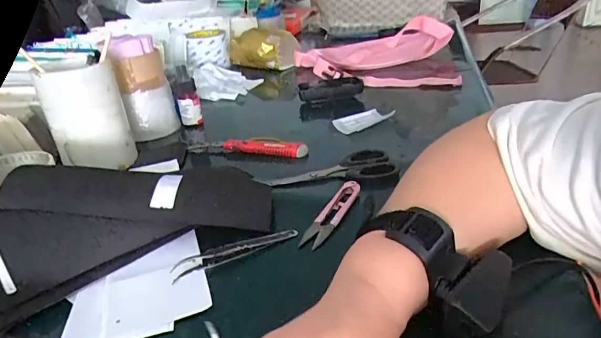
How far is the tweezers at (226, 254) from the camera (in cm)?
36.2
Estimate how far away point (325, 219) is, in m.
0.396
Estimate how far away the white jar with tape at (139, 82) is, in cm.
60.7
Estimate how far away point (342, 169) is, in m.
0.475
